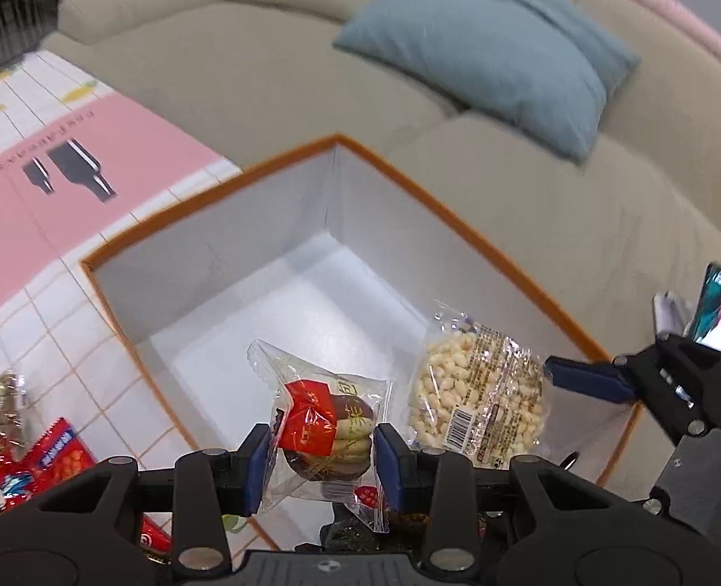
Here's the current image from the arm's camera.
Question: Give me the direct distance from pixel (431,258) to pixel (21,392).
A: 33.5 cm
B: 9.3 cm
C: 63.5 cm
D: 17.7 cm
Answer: A

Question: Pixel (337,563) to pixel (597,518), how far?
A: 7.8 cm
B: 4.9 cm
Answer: B

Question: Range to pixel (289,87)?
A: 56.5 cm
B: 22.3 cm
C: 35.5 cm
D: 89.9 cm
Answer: A

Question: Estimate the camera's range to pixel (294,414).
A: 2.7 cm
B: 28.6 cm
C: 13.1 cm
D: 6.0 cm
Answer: C

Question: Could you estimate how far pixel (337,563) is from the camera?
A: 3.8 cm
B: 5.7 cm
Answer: B

